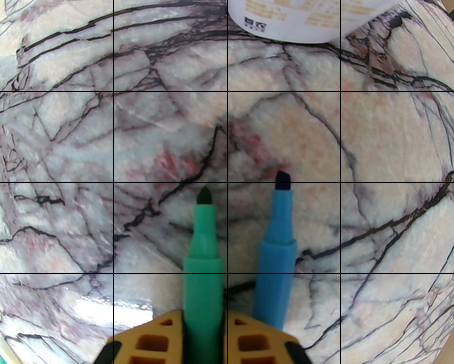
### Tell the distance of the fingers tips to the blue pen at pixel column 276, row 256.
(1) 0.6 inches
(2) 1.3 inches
(2) 1.3 inches

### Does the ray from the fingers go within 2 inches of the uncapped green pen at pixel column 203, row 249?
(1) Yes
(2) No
(1) Yes

